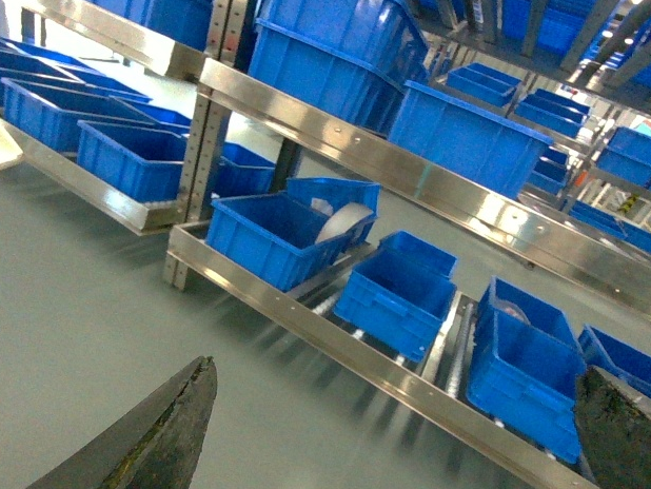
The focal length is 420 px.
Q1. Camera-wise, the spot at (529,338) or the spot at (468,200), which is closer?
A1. spot at (468,200)

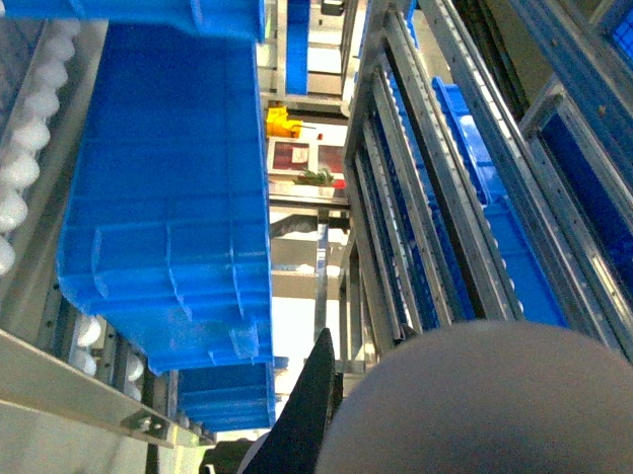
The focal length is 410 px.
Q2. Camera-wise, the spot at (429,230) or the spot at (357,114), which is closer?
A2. spot at (429,230)

